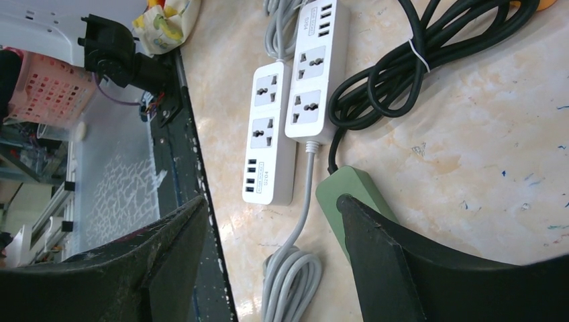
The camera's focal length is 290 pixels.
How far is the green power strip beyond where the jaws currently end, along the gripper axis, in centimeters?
6.9

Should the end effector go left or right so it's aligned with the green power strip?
right

